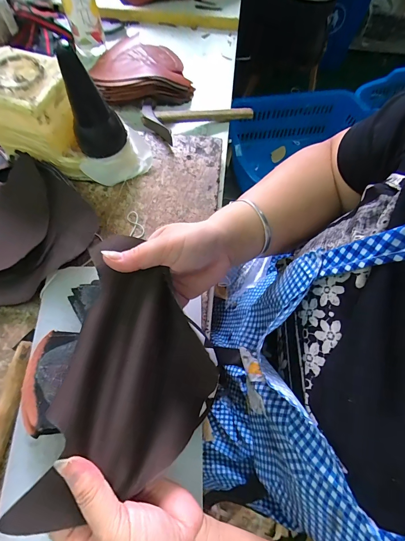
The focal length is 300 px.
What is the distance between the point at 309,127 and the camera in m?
1.211

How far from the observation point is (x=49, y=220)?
408 mm

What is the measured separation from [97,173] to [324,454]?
1.430 feet

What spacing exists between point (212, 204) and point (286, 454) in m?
0.338

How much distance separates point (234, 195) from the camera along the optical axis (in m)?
1.115

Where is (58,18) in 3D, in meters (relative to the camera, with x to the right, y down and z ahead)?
(-0.325, -0.569, 0.667)

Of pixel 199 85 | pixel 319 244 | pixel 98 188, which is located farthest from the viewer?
pixel 199 85

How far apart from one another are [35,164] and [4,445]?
1.209ft

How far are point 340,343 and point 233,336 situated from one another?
0.833 ft

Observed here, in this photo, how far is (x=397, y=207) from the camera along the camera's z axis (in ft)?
0.649

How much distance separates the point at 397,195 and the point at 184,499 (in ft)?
0.879

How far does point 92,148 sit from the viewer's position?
1.353 ft

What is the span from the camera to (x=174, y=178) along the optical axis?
47.4 centimetres

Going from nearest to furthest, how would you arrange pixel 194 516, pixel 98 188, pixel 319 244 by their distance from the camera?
1. pixel 194 516
2. pixel 319 244
3. pixel 98 188

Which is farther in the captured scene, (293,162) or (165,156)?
(165,156)

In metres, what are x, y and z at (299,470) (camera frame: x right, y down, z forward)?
(0.070, 0.144, 0.214)

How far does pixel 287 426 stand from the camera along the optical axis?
22.3cm

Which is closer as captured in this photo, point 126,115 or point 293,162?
point 293,162

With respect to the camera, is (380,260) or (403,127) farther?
(403,127)

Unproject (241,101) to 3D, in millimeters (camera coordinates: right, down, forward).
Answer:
(136, -587, 1025)

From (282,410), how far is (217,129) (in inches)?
20.06

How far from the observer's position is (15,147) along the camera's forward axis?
450 millimetres

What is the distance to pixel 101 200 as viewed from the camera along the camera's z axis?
0.456 m
